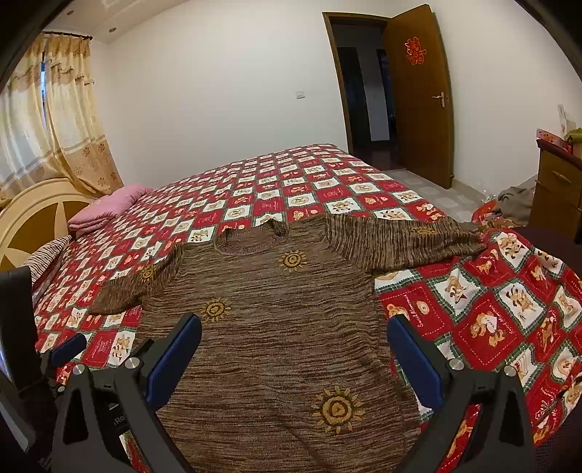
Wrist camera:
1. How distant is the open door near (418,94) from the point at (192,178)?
2.417 m
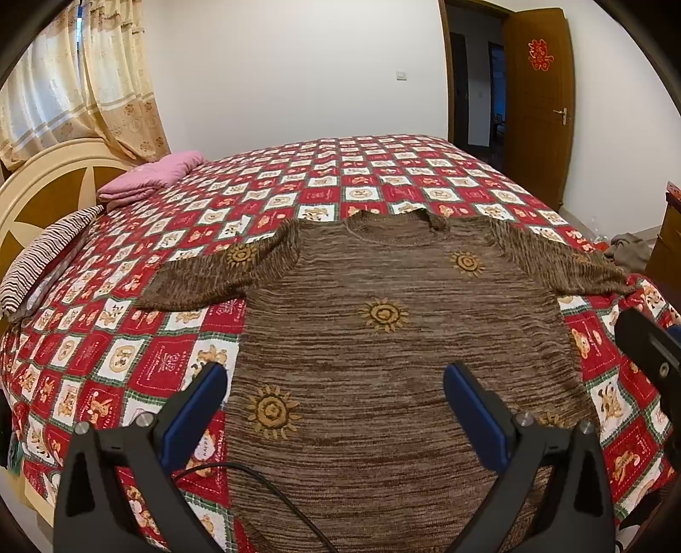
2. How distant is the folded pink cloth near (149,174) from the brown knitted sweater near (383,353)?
1.268 m
